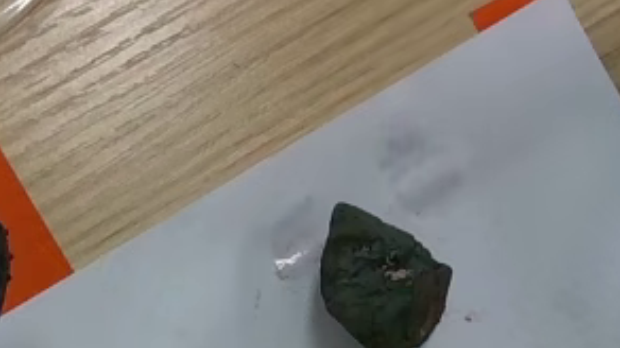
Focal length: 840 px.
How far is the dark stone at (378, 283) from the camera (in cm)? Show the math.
Physical size ≈ 2.5 cm
Edges: (327, 239), (431, 330)
Size in pixels = √((431 - 327)² + (330 - 239)²) = 138 px
Distance from the camera = focal length · physical size / size in pixels = 840 · 2.5 / 138 = 15.2 cm
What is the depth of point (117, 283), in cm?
15.2
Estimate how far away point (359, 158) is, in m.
0.163
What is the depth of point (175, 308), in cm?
15.3
